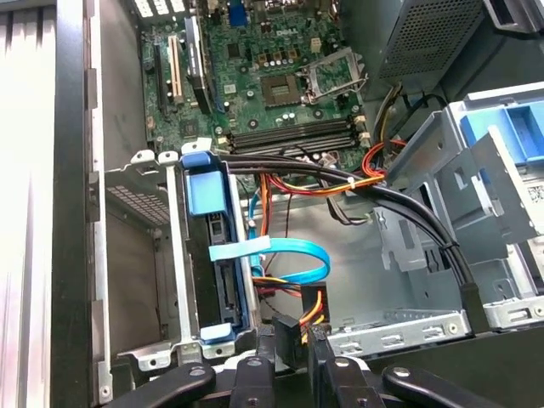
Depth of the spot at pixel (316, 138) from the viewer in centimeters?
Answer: about 37.2 centimeters
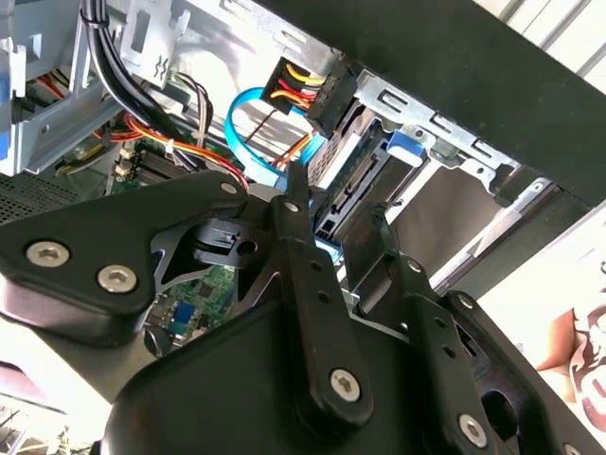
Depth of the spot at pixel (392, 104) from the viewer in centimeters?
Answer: about 15.2 centimeters
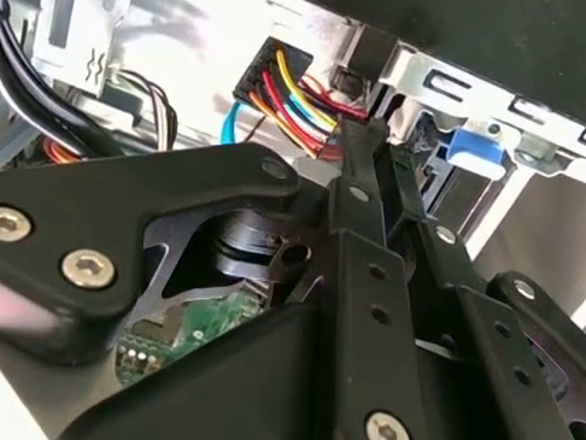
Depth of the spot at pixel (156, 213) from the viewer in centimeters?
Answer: about 8.8 centimeters
